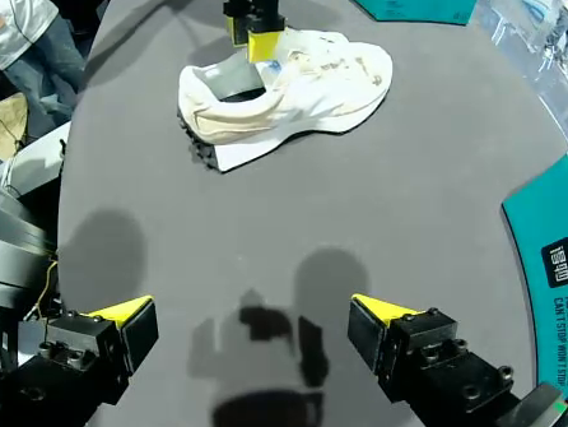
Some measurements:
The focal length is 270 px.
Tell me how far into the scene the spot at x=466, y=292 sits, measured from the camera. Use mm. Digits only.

255

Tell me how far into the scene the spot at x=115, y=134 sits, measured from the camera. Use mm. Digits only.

338

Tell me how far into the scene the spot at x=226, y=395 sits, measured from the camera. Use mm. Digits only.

227

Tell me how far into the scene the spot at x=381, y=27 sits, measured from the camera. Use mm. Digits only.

411

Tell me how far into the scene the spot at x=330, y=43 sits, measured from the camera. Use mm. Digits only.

253

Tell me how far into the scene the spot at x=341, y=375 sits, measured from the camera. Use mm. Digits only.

234

